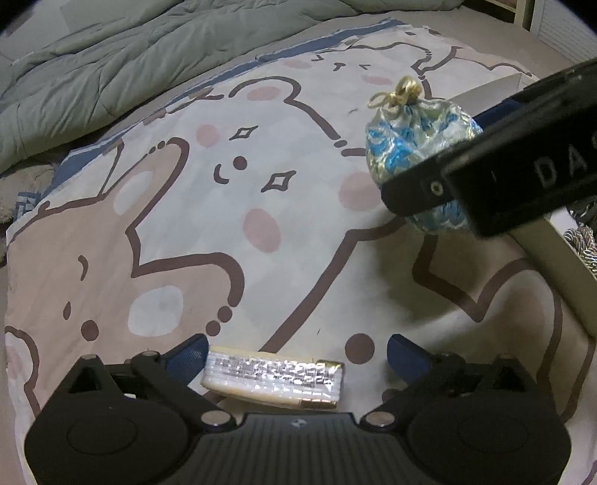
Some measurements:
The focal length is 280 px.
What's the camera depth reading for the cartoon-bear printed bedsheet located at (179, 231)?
I'd say 25.0 cm.
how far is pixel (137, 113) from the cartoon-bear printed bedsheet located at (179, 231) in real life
Best guess: 39.3 cm.
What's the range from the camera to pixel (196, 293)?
That's 21.9 cm.
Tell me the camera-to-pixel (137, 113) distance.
42.6 cm or so.
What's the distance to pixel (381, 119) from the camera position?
About 12.1 cm from the camera.
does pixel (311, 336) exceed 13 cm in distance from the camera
yes
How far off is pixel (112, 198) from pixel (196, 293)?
Somewhere around 20.5 cm.
